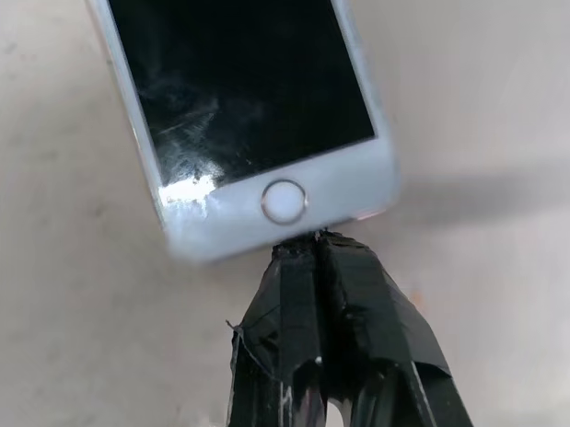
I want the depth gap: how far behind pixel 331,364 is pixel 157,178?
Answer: Roughly 0.022 metres farther from the camera.
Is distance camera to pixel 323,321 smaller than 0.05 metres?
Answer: no
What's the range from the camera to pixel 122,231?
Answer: Somewhere near 0.097 metres.
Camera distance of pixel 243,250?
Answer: I'd say 0.090 metres.
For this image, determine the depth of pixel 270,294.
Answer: Roughly 0.068 metres.
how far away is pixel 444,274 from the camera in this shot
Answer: About 0.120 metres from the camera.
